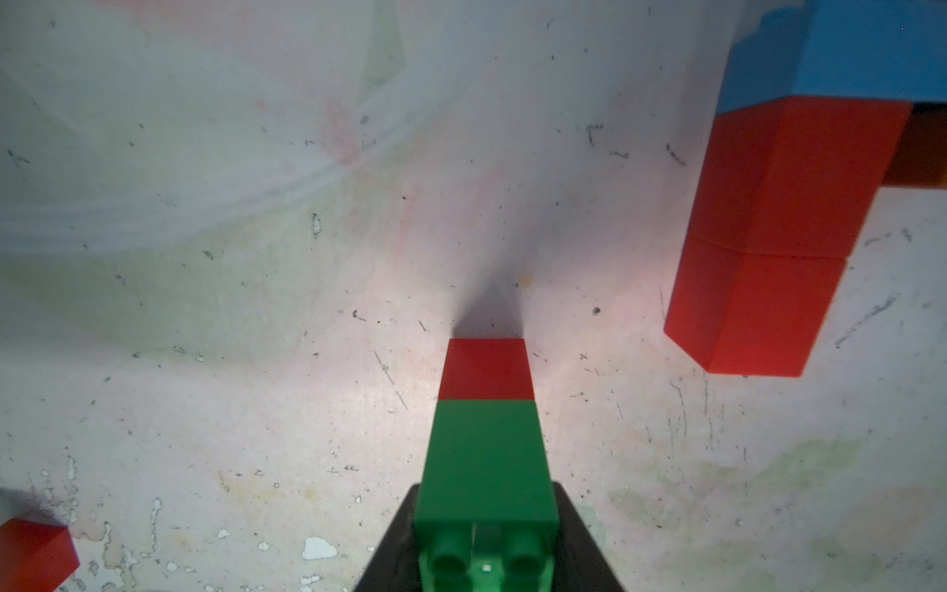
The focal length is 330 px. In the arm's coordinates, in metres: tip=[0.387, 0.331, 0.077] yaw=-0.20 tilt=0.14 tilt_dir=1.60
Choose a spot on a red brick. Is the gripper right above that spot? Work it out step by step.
Red brick: pixel (486, 369)
Going straight down, the gripper lands at: (485, 377)
Offset right in the picture ≈ 0.000 m
Offset up in the picture ≈ 0.018 m
Picture right, in the arm's axes = (cos(yaw), sin(yaw)) = (cos(-0.20), sin(-0.20)) = (0.980, -0.199)
Picture up, in the arm's axes = (-sin(yaw), cos(yaw)) = (0.199, 0.980)
Move = offset right * picture right + offset up * picture up = 0.000 * (0.980, -0.199) + 0.018 * (0.199, 0.980) = (0.004, 0.018) m
Goal = tip + move = (0.387, 0.331) + (0.004, 0.018) = (0.391, 0.349) m
Length of the move = sqrt(0.004^2 + 0.018^2) = 0.018 m
Lined up (within 0.02 m)? 0.018 < 0.02, so yes
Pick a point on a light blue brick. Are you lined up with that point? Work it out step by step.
Light blue brick: pixel (840, 55)
Going straight down, the gripper lands at: (485, 377)
Offset right in the picture ≈ 0.092 m
Offset up in the picture ≈ 0.108 m
Picture right, in the arm's axes = (cos(yaw), sin(yaw)) = (cos(-0.20), sin(-0.20)) = (0.980, -0.199)
Picture up, in the arm's axes = (-sin(yaw), cos(yaw)) = (0.199, 0.980)
Move = offset right * picture right + offset up * picture up = 0.092 * (0.980, -0.199) + 0.108 * (0.199, 0.980) = (0.112, 0.088) m
Goal = tip + move = (0.387, 0.331) + (0.112, 0.088) = (0.499, 0.419) m
Length of the move = sqrt(0.112^2 + 0.088^2) = 0.142 m
Lined up (within 0.02 m)? 0.142 >= 0.02, so no
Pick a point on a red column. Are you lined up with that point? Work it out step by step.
Red column: pixel (769, 231)
Going straight down, the gripper lands at: (485, 377)
Offset right in the picture ≈ 0.087 m
Offset up in the picture ≈ 0.067 m
Picture right, in the arm's axes = (cos(yaw), sin(yaw)) = (cos(-0.20), sin(-0.20)) = (0.980, -0.199)
Picture up, in the arm's axes = (-sin(yaw), cos(yaw)) = (0.199, 0.980)
Move = offset right * picture right + offset up * picture up = 0.087 * (0.980, -0.199) + 0.067 * (0.199, 0.980) = (0.099, 0.048) m
Goal = tip + move = (0.387, 0.331) + (0.099, 0.048) = (0.486, 0.379) m
Length of the move = sqrt(0.099^2 + 0.048^2) = 0.110 m
Lined up (within 0.02 m)? 0.110 >= 0.02, so no
